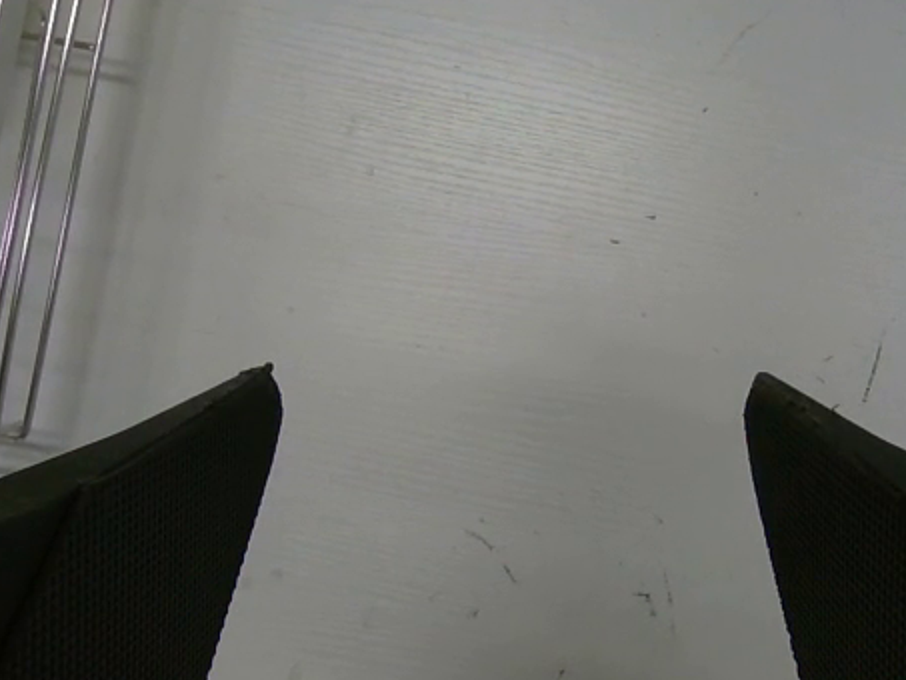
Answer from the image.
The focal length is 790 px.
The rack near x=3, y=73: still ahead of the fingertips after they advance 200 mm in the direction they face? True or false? True
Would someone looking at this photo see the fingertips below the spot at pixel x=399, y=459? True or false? False.
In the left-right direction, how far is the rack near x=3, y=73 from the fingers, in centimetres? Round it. Maybe 27 cm left.
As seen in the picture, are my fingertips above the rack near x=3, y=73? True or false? False.
